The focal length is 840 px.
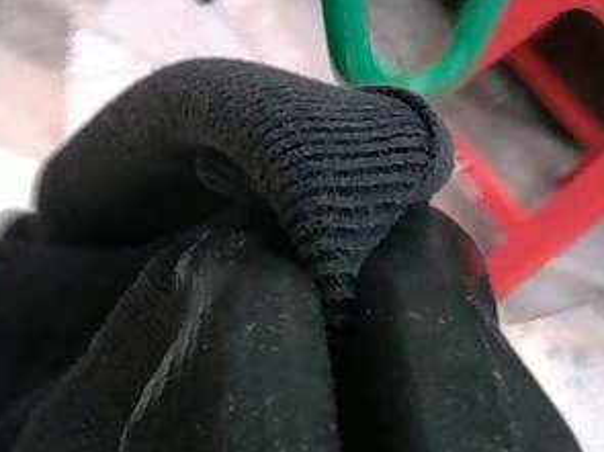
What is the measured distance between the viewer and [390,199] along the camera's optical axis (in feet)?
0.249

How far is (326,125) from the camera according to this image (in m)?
0.078

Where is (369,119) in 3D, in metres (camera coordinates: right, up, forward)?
(0.006, 0.010, 0.080)

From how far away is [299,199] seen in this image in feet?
0.242

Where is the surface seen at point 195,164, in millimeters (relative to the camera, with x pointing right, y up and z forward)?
(-13, 7, 100)

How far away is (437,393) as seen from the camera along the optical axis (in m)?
0.062

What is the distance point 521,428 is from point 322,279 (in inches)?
0.79

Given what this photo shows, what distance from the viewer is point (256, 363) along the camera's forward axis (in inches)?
2.39

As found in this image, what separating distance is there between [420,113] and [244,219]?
0.021m

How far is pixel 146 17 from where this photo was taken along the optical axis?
1.142 meters

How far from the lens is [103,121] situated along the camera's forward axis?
0.119 meters

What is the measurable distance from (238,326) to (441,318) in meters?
0.016

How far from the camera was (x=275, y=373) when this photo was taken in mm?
61

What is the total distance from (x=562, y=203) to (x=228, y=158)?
92.4 centimetres

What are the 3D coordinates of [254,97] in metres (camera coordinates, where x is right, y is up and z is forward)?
(-0.005, 0.013, 0.084)

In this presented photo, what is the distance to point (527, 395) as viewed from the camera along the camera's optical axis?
6.4 cm
